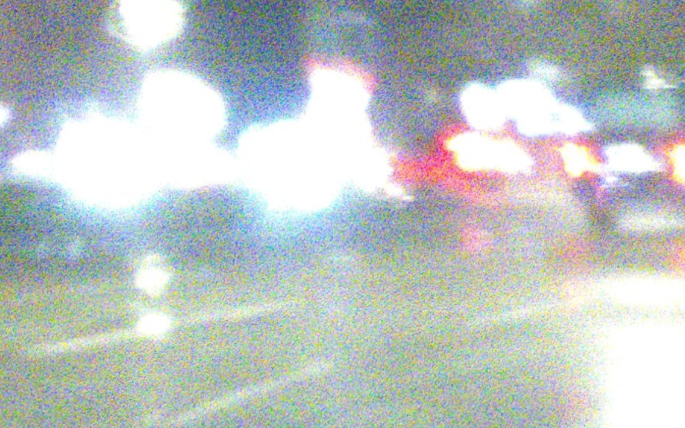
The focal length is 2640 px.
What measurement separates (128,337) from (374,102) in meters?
28.5

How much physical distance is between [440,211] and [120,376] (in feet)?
100

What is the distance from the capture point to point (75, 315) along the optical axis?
19396 mm

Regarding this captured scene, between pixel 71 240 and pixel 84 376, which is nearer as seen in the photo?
pixel 84 376

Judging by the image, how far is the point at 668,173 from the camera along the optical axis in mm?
32903

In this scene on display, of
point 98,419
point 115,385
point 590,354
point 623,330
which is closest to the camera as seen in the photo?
point 98,419

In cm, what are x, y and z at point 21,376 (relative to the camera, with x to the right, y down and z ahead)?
(-189, 94, 1554)

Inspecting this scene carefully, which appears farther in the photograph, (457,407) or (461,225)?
(461,225)

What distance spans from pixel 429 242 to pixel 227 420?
32403 mm

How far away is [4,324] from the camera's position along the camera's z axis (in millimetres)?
18736

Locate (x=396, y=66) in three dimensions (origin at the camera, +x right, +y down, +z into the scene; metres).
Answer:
(0.94, -2.54, 45.59)

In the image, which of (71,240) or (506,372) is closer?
(506,372)

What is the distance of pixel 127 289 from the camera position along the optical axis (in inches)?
850

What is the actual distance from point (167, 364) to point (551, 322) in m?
3.76

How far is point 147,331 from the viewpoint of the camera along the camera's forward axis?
60.4 ft

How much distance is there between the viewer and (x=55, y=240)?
92.9 ft

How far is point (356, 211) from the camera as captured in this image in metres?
45.6

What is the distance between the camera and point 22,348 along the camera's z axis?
1677 centimetres

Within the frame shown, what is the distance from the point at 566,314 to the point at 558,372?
13.0 ft

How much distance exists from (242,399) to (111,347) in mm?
2917

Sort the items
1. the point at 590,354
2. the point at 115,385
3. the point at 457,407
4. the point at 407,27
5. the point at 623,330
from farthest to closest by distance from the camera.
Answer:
1. the point at 407,27
2. the point at 623,330
3. the point at 590,354
4. the point at 115,385
5. the point at 457,407

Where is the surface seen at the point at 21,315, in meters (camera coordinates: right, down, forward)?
(-2.38, 0.75, 19.56)

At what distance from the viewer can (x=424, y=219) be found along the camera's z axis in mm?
45547
